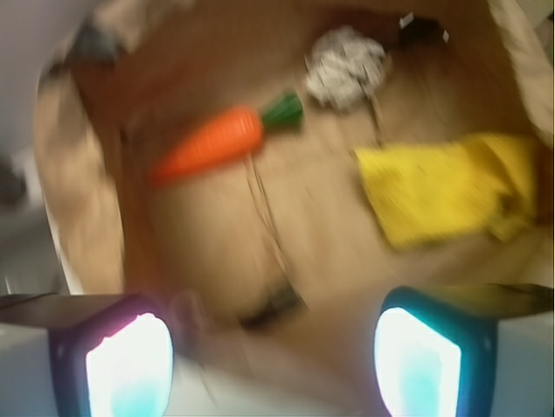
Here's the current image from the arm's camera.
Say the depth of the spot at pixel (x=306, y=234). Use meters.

around 0.216 m

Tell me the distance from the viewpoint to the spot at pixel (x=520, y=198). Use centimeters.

around 15.3 cm

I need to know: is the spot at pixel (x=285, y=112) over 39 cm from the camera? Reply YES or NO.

NO

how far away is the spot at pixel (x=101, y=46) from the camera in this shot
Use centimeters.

around 12.0 cm

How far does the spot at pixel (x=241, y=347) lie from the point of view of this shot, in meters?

around 0.201 m

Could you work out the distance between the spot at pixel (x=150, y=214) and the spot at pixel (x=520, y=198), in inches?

around 9.7 in

